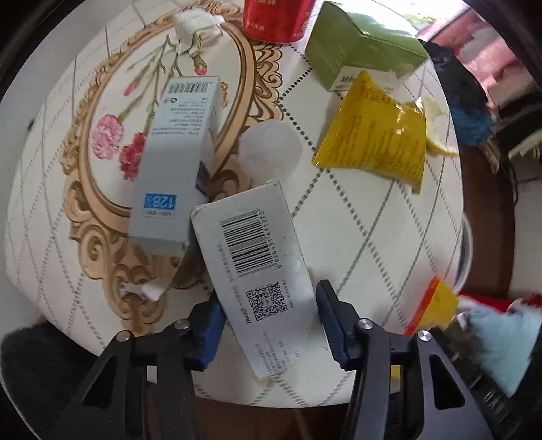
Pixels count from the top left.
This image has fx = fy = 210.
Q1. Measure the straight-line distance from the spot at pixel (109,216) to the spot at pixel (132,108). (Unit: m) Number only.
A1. 0.082

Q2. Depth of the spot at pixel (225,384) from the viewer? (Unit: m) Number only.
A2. 0.106

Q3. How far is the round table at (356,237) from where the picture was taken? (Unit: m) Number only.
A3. 0.124

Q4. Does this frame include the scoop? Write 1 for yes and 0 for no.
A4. 0

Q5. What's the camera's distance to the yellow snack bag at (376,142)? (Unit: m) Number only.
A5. 0.100

